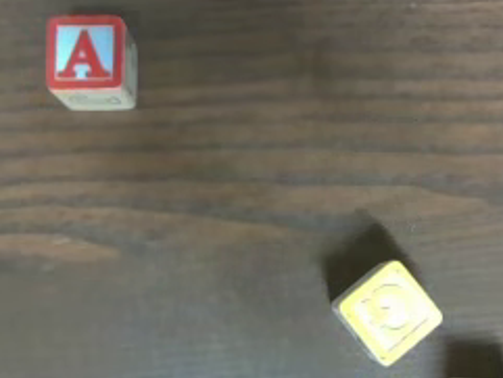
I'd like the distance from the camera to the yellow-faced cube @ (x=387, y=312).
26.0 cm.
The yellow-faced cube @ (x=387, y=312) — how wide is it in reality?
3.1 cm.
